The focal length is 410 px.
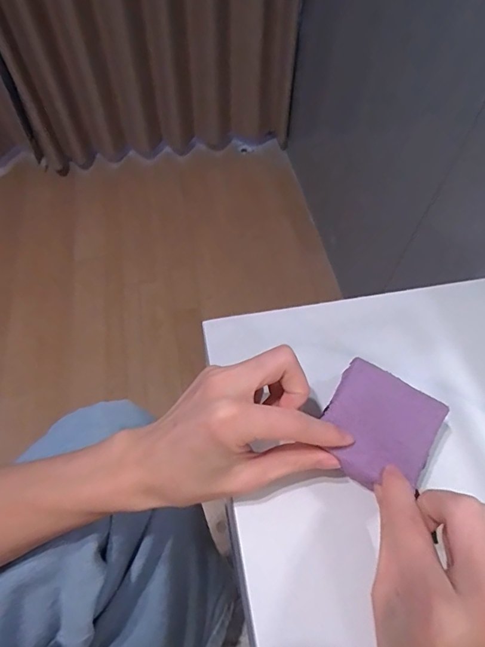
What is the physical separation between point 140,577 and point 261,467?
182 mm

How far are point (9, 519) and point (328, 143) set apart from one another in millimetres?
1565

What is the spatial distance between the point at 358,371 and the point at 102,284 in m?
1.330

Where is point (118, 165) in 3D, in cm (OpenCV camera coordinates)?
(-48.2, -61.5, 158.1)

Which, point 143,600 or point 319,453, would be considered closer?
point 319,453

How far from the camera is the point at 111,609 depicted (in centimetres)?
33.8

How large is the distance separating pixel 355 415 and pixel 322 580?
98 mm

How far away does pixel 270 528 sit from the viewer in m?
0.255

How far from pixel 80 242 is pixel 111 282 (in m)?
0.185

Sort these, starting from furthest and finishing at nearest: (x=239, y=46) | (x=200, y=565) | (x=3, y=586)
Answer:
(x=239, y=46), (x=200, y=565), (x=3, y=586)

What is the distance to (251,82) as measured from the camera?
1.442 meters

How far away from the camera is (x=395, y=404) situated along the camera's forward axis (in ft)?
0.870

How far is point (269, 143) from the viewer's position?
1.615 meters

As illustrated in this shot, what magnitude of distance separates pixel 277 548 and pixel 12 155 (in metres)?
1.763

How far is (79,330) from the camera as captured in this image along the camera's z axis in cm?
150.1

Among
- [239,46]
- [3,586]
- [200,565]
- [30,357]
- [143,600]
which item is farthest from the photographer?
[30,357]

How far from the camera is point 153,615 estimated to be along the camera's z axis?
1.180 ft

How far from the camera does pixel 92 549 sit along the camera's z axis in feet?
0.945

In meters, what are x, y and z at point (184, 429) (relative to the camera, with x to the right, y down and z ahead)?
(-0.034, 0.061, 0.235)

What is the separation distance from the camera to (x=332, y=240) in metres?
1.402

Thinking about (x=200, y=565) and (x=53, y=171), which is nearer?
(x=200, y=565)

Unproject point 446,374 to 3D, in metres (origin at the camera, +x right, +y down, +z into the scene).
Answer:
(0.158, 0.039, 0.315)

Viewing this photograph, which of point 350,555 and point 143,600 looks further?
point 143,600
